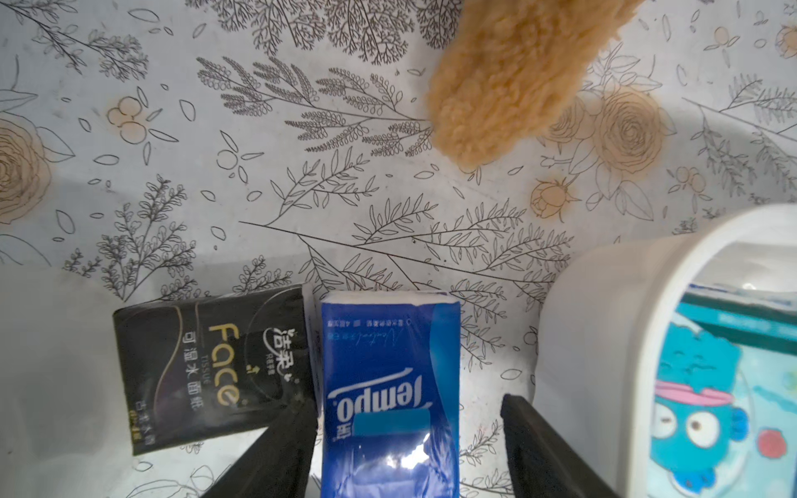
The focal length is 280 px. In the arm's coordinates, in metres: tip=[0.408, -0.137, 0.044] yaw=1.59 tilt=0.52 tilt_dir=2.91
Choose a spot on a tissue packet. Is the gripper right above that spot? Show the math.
Tissue packet: at (388, 379)
Where the gripper would land: (401, 402)
Gap right in the picture ≈ -0.004 m
Gap up in the picture ≈ 0.008 m
Picture right, in the arm's axes = (cos(yaw), sin(yaw)) = (cos(1.59), sin(1.59)) = (-0.019, 1.000)
Picture up, in the arm's axes = (-sin(yaw), cos(yaw)) = (-1.000, -0.019)
Move = gap right × picture right + gap up × picture up = -0.004 × (-0.019, 1.000) + 0.008 × (-1.000, -0.019) = (-0.008, -0.004) m
New position = tip + move = (0.408, -0.137) + (-0.008, -0.004) = (0.400, -0.141) m
Length of the move = √((-0.008)² + (-0.004)²) = 0.009 m
Lined up (within 0.02 m)? 0.009 < 0.02, so yes
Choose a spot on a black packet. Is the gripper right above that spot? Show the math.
Black packet: at (211, 371)
Where the gripper would land: (401, 402)
Gap right in the picture ≈ -0.065 m
Gap up in the picture ≈ 0.011 m
Picture right, in the arm's axes = (cos(yaw), sin(yaw)) = (cos(1.59), sin(1.59)) = (-0.019, 1.000)
Picture up, in the arm's axes = (-sin(yaw), cos(yaw)) = (-1.000, -0.019)
Move = gap right × picture right + gap up × picture up = -0.065 × (-0.019, 1.000) + 0.011 × (-1.000, -0.019) = (-0.010, -0.065) m
New position = tip + move = (0.408, -0.137) + (-0.010, -0.065) = (0.398, -0.202) m
Length of the move = √((-0.010)² + (-0.065)²) = 0.066 m
Lined up (within 0.02 m)? 0.066 ≥ 0.02, so no
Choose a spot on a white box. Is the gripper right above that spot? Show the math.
White box: at (603, 301)
Where the gripper would land: (401, 402)
Gap right in the picture ≈ 0.064 m
Gap up in the picture ≈ 0.035 m
Picture right, in the arm's axes = (cos(yaw), sin(yaw)) = (cos(1.59), sin(1.59)) = (-0.019, 1.000)
Picture up, in the arm's axes = (-sin(yaw), cos(yaw)) = (-1.000, -0.019)
Move = gap right × picture right + gap up × picture up = 0.064 × (-0.019, 1.000) + 0.035 × (-1.000, -0.019) = (-0.036, 0.063) m
New position = tip + move = (0.408, -0.137) + (-0.036, 0.063) = (0.372, -0.074) m
Length of the move = √((-0.036)² + 0.063²) = 0.073 m
Lined up (within 0.02 m)? 0.073 ≥ 0.02, so no
